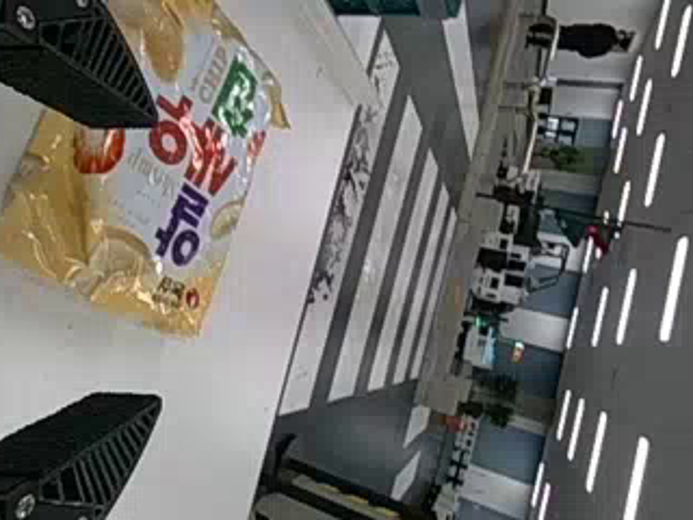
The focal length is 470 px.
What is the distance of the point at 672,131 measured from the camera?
7.479m

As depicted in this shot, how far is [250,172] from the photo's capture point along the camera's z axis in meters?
0.378

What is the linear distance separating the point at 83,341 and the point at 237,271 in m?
0.195

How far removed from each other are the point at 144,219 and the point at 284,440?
2.604 metres

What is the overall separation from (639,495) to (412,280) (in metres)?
3.478

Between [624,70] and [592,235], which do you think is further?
[624,70]

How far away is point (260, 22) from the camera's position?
466 millimetres

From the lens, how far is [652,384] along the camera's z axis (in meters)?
5.652

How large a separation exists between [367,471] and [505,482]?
10.187 meters

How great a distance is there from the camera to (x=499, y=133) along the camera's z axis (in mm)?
8070

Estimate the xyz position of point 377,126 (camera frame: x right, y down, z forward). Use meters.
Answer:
(0.195, -0.841, 2.968)

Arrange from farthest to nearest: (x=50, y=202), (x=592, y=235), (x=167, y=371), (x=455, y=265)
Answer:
(x=455, y=265) → (x=592, y=235) → (x=167, y=371) → (x=50, y=202)

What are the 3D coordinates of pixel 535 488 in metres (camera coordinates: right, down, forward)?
(5.099, 6.166, 12.791)

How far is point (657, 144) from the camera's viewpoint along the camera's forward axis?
26.877 ft

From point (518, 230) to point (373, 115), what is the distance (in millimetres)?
7682

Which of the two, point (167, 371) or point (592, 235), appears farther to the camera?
point (592, 235)

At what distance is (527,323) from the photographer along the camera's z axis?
13733mm

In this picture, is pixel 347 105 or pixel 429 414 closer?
pixel 347 105

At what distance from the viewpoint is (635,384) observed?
6.373m

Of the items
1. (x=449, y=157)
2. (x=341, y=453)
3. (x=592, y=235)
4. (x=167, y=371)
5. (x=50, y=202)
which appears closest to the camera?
(x=50, y=202)

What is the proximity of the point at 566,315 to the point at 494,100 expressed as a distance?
28.504 ft

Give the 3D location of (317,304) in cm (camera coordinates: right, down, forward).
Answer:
(-16.9, 25.2, 268.1)

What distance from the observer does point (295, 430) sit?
2.790m
